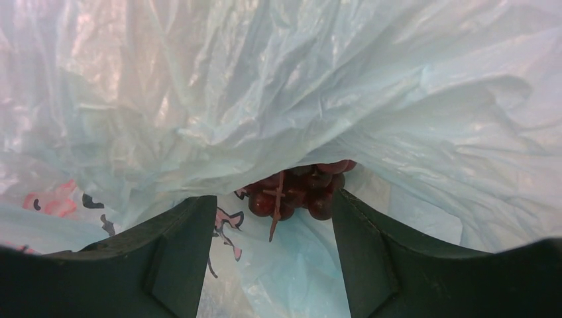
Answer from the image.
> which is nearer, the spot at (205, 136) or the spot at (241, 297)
the spot at (205, 136)
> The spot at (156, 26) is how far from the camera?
0.130 metres
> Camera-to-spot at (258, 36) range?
0.125 metres
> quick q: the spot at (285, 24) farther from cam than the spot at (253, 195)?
nope
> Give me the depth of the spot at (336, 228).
0.137 metres
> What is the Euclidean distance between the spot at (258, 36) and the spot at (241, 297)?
0.217 metres
